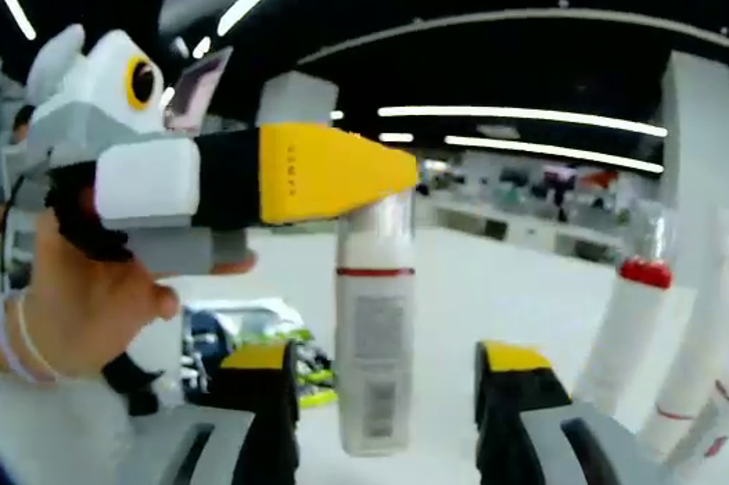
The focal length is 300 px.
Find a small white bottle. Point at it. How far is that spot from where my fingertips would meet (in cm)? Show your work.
Where the fingertips would meet: pixel (414, 335), depth ≈ 12.8 cm
Small white bottle: pixel (376, 236), depth ≈ 9.3 cm
Ahead = object depth - fingertip depth = 9.3 - 12.8 = -3.5 cm
Right of the fingertips ≈ -1.5 cm
Down from the fingertips ≈ -4.9 cm
Distance = sqrt(ahead^2 + right^2 + down^2) = sqrt((-3.5)^2 + (-1.5)^2 + (-4.9)^2) = 6.2 cm
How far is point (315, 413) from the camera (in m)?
0.155
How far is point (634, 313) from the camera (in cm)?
11.7
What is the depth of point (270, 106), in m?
4.369
